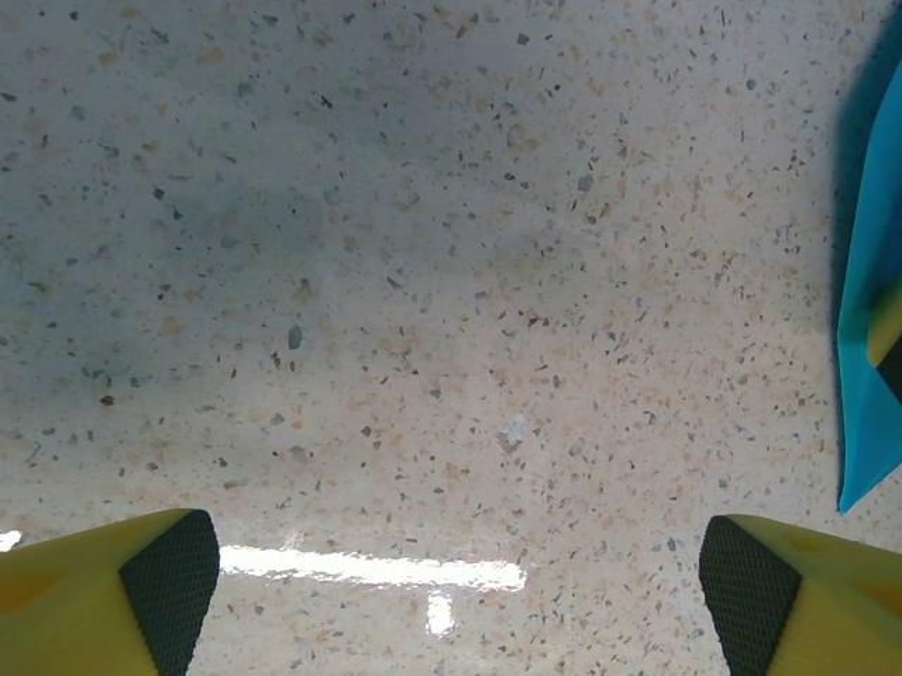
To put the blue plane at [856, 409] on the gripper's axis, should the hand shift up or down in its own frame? down
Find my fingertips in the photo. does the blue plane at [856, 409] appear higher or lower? higher
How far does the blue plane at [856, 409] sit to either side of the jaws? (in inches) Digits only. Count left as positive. -5.6
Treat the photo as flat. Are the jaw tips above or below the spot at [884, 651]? above
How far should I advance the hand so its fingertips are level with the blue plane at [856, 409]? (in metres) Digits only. 0.096
